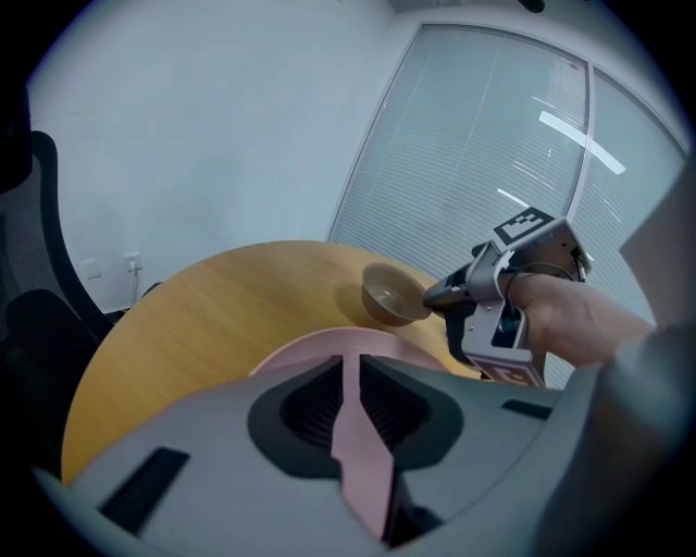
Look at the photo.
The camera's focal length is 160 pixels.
**Question:** Would you say the surface at 245,194 or the surface at 338,270 is farther from the camera?
**Answer:** As for the surface at 245,194 and the surface at 338,270, the farther away is the surface at 245,194.

**Question:** The spot at 317,343 and the surface at 384,336: which is further from the camera?
**Answer:** In this photo, of the spot at 317,343 and the surface at 384,336, the more distant one is the surface at 384,336.

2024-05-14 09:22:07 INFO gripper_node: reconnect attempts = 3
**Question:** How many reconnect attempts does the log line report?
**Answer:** The log line reports 3 reconnect attempts.

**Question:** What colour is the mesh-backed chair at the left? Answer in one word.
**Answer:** Black

**Question:** Has the surface at 437,227 got more than 20 inches of space between it and the camera? (Y/N)
**Answer:** Y

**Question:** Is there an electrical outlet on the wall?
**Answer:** Yes, there is an electrical outlet low on the wall.

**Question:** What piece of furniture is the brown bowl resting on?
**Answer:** The brown bowl is resting on the table.

**Question:** Find the distance between the surface at 314,160 and the camera.
**Answer:** The surface at 314,160 is at a depth of 29.6 inches.

